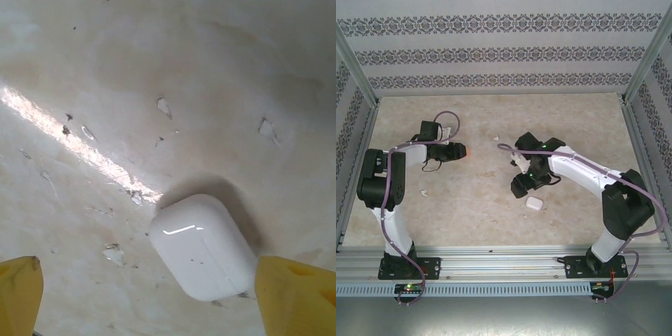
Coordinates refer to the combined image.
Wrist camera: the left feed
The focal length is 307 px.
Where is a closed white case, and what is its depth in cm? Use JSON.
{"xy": [205, 246], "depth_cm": 15.2}
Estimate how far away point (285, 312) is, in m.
0.075
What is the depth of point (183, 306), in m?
0.192
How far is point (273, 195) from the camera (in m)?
0.158
